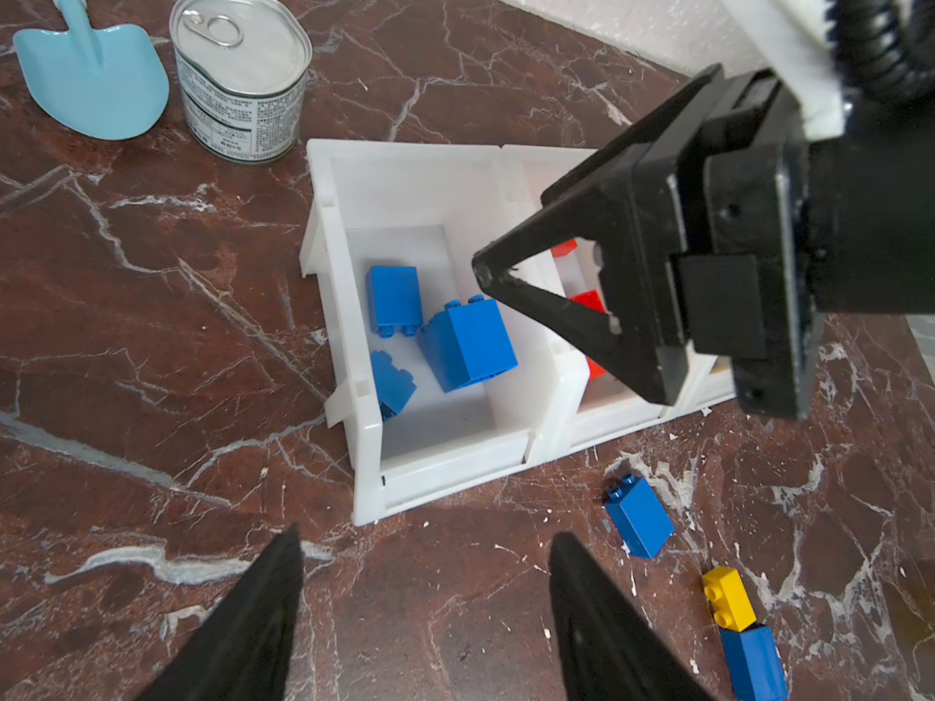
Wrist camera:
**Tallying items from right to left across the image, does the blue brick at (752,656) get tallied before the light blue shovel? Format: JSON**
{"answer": "yes"}

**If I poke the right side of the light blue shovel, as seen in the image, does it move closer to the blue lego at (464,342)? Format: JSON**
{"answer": "no"}

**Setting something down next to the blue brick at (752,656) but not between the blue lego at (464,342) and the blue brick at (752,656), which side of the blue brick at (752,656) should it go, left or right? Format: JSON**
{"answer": "right"}

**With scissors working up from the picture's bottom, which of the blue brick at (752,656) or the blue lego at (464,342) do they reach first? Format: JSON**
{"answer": "the blue brick"}

